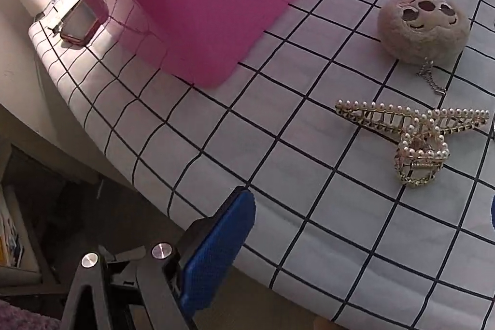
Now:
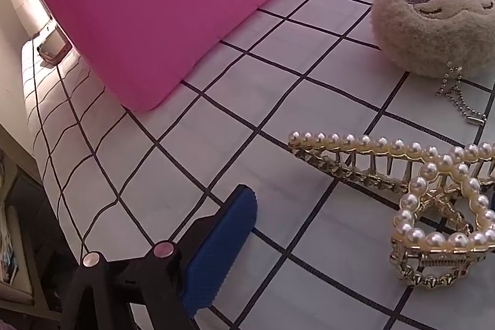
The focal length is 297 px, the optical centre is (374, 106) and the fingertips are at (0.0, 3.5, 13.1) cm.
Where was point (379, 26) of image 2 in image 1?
[384, 32]
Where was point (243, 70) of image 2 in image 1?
[286, 54]
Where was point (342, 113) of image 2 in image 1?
[359, 85]
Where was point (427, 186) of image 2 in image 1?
[413, 130]
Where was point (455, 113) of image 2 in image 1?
[427, 87]
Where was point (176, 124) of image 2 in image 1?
[242, 94]
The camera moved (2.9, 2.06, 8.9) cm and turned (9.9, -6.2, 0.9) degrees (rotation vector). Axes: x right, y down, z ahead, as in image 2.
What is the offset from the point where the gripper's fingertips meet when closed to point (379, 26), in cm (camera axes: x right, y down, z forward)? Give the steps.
In image 1: (384, 32)
Lens distortion: small
Without the rotation = (384, 32) rotated by (-9.9, 6.2, -0.9) degrees = (415, 84)
Disparity in y = 84 - 26 = 58 px
Pixels from centre = 84 - 106 = -22 px
Depth = (focal length · move down - pixels from centre · move ahead) / disparity = (297 · 2.06 - (-22) · 8.9) / 58 = (611.82 - (-195.8)) / 58 = 807.62 / 58 = 13.9 cm
Right of the camera = (x - centre x) · depth / focal length = (379 - 374) · 13.9 / 297 = 0.2 cm
Down from the camera = (y - centre y) · depth / focal length = (26 - 106) · 13.9 / 297 = -3.7 cm
From the fingertips = (right, down, depth) - fingertips = (0.2, -3.7, 13.9) - (0.0, 3.5, 13.1) = (0.2, -7.2, 0.8) cm
Between the fingers? no
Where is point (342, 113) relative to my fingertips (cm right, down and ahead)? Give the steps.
In image 1: (359, 85)
Lens distortion: small
Without the rotation = (359, 85) rotated by (-9.9, 6.2, -0.9) degrees = (391, 136)
Disparity in x = 391 - 342 = 49 px
Pixels from centre = 391 - 374 = 17 px
Depth = (focal length · move right - pixels from centre · move ahead) / disparity = (297 · 2.9 - 17 · 8.9) / 49 = (861.3 - 151.3) / 49 = 710 / 49 = 14.5 cm
Right of the camera = (x - centre x) · depth / focal length = (342 - 374) · 14.5 / 297 = -1.6 cm
Down from the camera = (y - centre y) · depth / focal length = (113 - 106) · 14.5 / 297 = 0.3 cm
From the fingertips = (right, down, depth) - fingertips = (-1.6, 0.3, 14.5) - (0.0, 3.5, 13.1) = (-1.6, -3.2, 1.4) cm
Between the fingers? no
